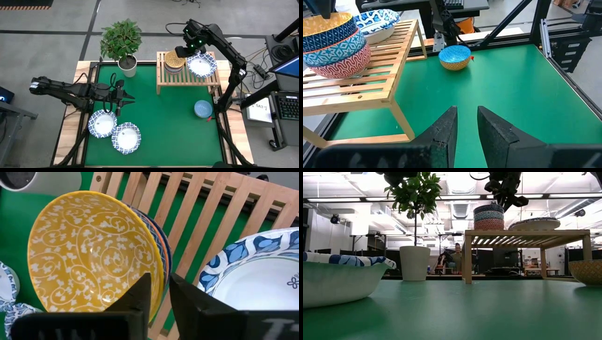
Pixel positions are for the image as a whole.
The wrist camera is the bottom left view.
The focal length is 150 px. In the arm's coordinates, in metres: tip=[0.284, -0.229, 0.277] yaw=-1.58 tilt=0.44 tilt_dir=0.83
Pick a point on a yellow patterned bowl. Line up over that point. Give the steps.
Yellow patterned bowl: at (93, 256)
Going straight down, the gripper lands at: (163, 282)
Error right in the picture ≈ -0.086 m
Error up in the picture ≈ 0.015 m
Picture right, in the arm's axes = (cos(yaw), sin(yaw)) = (cos(-1.58), sin(-1.58)) = (-0.009, -1.000)
Picture up, in the arm's axes = (-sin(yaw), cos(yaw)) = (1.000, -0.009)
Move = error right × picture right + error up × picture up = -0.086 × (-0.009, -1.000) + 0.015 × (1.000, -0.009) = (0.016, 0.086) m
Target = tip + move = (0.284, -0.229) + (0.016, 0.086) = (0.300, -0.143) m
Distance to move = √(0.016² + 0.086²) = 0.087 m
Already lined up (within 0.02 m)? 0.087 ≥ 0.02, so no
